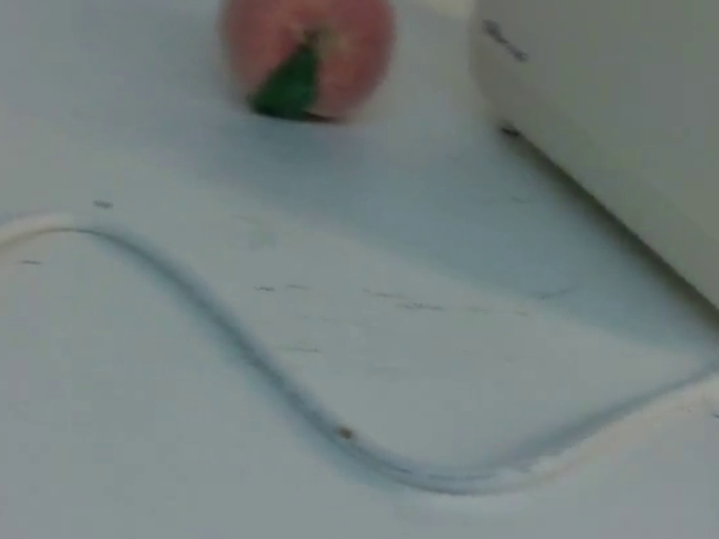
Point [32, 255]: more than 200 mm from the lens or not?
yes

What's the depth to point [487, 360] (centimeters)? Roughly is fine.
39

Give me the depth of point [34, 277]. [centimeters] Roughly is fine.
37

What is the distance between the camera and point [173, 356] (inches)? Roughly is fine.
14

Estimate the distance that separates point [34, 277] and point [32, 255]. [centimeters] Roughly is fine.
1

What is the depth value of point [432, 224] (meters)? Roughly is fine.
0.45

